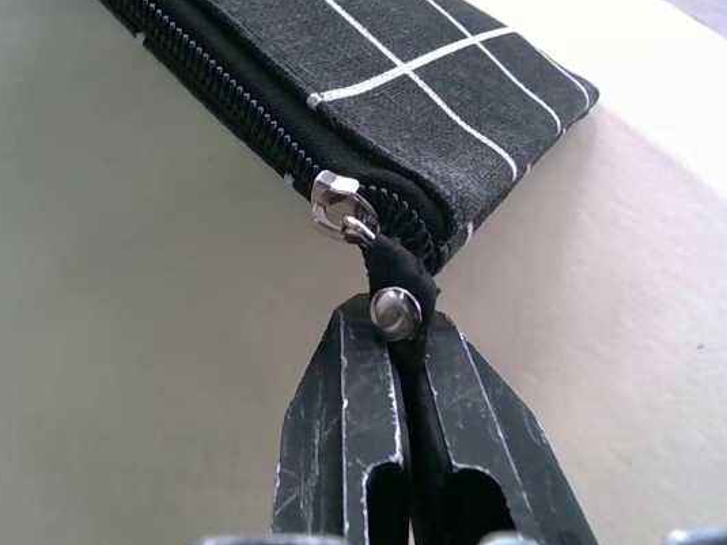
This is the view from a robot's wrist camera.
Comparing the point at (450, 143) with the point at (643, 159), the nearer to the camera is the point at (450, 143).
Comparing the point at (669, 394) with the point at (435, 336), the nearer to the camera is the point at (435, 336).
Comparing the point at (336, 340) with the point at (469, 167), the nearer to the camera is the point at (336, 340).
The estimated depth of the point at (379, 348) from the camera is 0.074 m.
